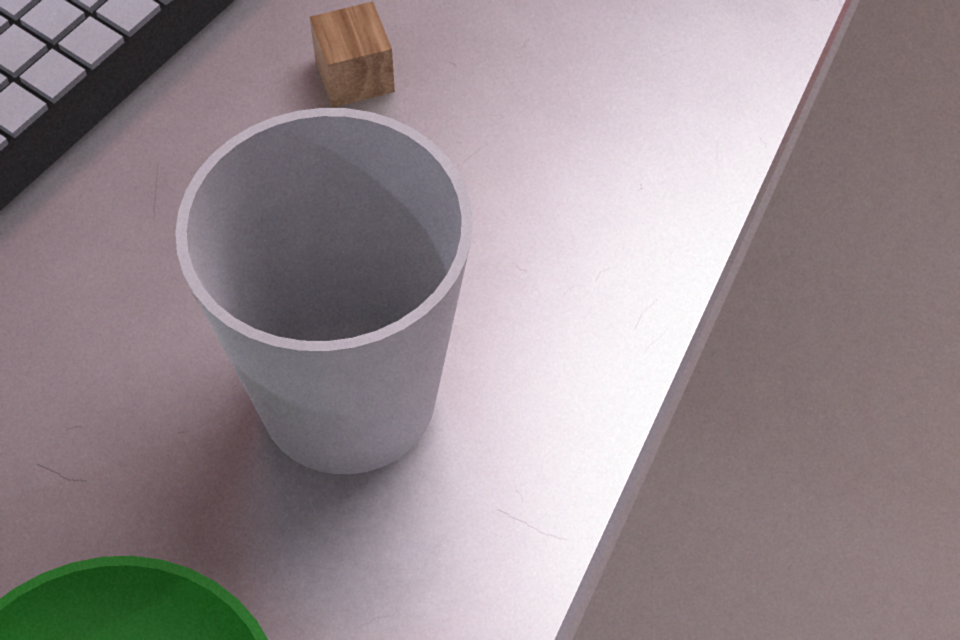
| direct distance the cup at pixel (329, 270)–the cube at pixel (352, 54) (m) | 0.094 |
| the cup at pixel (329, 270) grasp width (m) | 0.076 |
